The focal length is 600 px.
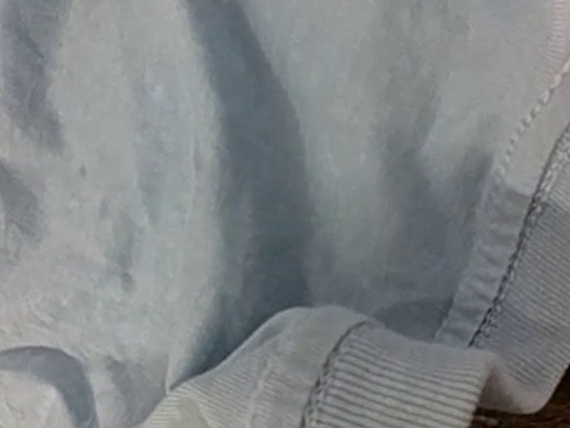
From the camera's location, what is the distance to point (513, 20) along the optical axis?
93mm

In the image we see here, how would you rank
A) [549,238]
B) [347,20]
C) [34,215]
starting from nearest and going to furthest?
1. [549,238]
2. [347,20]
3. [34,215]

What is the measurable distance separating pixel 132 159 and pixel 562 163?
8.8cm

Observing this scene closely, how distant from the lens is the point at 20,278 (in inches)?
5.56

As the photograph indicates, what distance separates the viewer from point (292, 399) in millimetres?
77

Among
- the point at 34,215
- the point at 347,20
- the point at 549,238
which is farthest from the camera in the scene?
the point at 34,215

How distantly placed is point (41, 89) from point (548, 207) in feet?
0.379

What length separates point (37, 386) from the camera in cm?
13.9

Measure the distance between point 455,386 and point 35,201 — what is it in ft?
0.353

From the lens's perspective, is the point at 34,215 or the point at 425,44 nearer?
the point at 425,44

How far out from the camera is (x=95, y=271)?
133 millimetres

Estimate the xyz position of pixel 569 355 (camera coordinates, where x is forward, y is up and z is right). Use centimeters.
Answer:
(9.1, -2.4, 4.8)

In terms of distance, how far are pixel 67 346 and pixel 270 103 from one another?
0.256 ft

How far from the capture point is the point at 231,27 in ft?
0.369

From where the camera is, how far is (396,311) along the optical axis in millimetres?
103

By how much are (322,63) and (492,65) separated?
0.101 ft

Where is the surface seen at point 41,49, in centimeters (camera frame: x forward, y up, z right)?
(13.5, 4.0, -6.0)

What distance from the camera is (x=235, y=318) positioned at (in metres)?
0.114

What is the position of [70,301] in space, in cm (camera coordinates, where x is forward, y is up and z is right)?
(13.7, -2.1, -5.1)

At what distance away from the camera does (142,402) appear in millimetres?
127

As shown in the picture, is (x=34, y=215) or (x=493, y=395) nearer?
(x=493, y=395)

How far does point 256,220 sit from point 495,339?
48mm

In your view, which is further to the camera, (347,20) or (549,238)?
(347,20)
